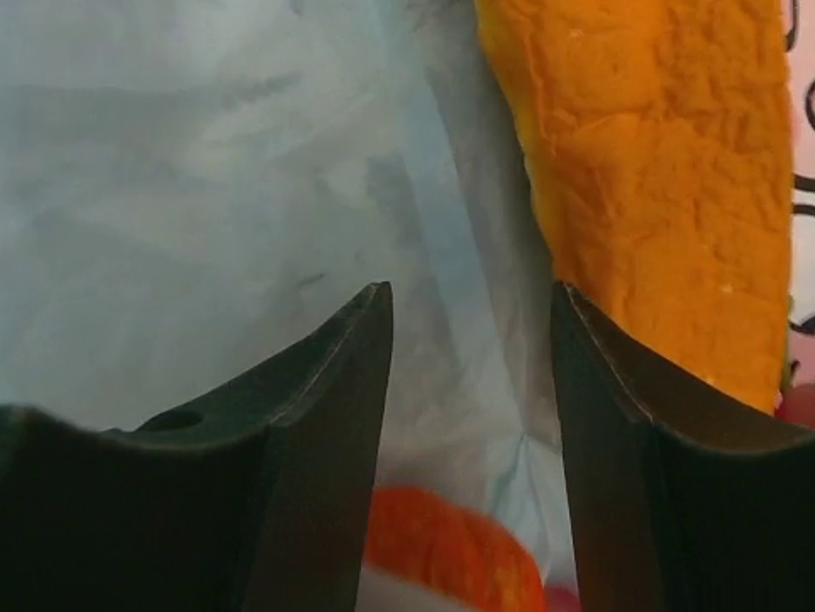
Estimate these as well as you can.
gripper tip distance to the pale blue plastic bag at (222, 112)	2.6in
